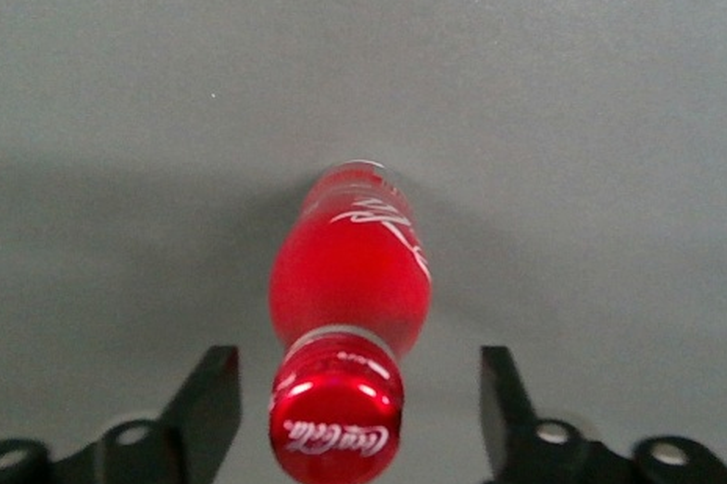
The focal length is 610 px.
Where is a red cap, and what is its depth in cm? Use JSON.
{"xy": [339, 386], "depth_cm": 11.7}
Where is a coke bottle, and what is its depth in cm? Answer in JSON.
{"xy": [348, 296], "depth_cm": 15.6}
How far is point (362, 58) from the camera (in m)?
0.29
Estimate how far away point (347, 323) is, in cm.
14.9
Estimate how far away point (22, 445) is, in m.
0.10
